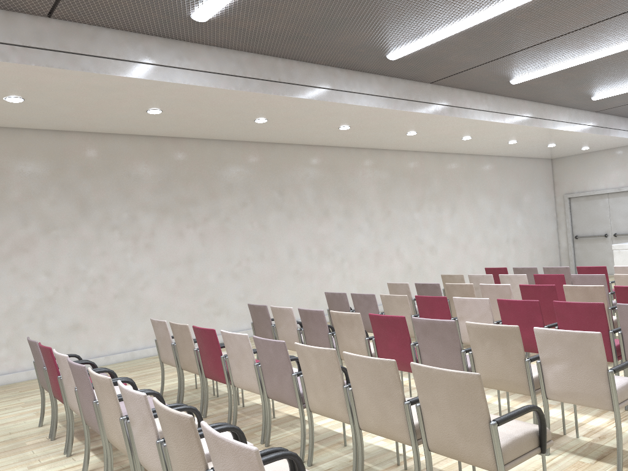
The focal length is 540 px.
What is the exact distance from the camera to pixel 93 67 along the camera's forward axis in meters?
5.61

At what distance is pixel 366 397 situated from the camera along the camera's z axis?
328 cm

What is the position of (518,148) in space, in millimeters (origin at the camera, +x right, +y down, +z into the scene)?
(5072, -2164, 13486)

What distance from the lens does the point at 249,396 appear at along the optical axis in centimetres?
579

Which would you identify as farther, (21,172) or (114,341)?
(114,341)

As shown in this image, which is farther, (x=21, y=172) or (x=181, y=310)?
(x=181, y=310)

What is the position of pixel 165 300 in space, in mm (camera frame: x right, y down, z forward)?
(-2401, 1047, 8782)

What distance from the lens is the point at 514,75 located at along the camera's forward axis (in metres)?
8.71

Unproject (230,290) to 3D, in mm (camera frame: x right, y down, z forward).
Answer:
(-1453, 951, 9507)

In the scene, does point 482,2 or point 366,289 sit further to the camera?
point 366,289

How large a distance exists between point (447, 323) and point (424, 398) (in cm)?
143

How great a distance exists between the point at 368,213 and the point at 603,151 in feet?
25.9

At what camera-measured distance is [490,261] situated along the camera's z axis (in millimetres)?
14124

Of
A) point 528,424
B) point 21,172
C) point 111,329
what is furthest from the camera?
point 111,329

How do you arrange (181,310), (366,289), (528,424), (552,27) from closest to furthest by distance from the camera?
(528,424), (552,27), (181,310), (366,289)

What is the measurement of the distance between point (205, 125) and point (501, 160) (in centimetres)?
927

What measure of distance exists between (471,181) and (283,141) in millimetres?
5858

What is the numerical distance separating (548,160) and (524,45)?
9734mm

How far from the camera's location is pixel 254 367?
4.37 m

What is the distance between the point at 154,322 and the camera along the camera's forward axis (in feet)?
19.2

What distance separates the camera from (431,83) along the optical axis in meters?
8.83

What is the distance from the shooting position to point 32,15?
5282 mm

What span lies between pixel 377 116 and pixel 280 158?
7.72 feet
